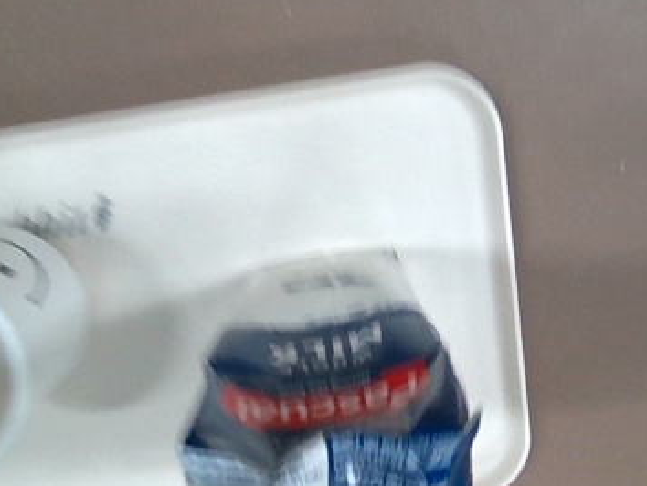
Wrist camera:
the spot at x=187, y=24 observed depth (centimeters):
32.7
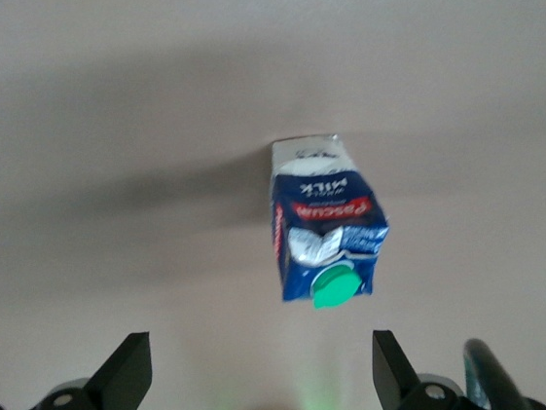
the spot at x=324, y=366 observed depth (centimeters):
57.6
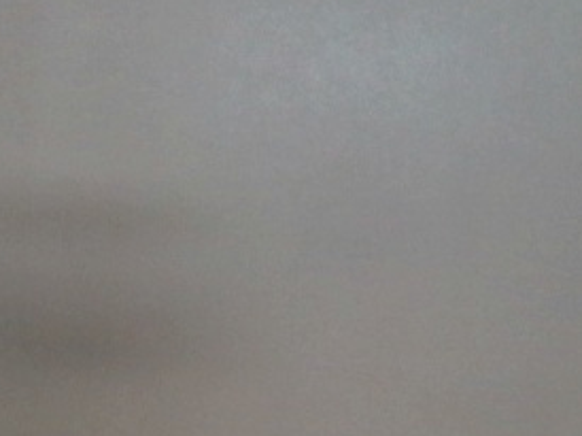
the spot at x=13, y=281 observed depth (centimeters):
59.4
